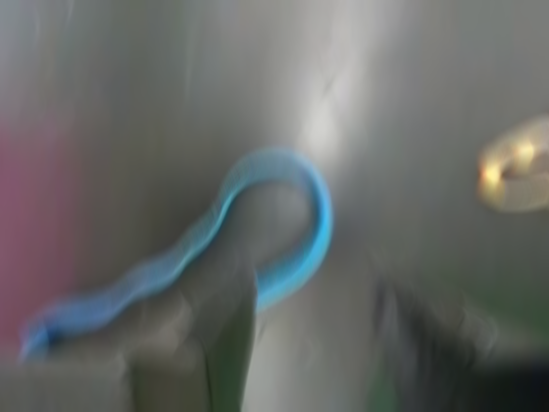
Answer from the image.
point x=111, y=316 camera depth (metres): 0.176
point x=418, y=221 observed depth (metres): 0.185
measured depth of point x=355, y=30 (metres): 0.172
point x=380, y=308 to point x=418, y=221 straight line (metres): 0.105
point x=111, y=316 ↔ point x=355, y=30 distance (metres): 0.177
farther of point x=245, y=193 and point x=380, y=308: point x=245, y=193
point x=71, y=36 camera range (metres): 0.161
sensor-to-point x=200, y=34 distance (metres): 0.166
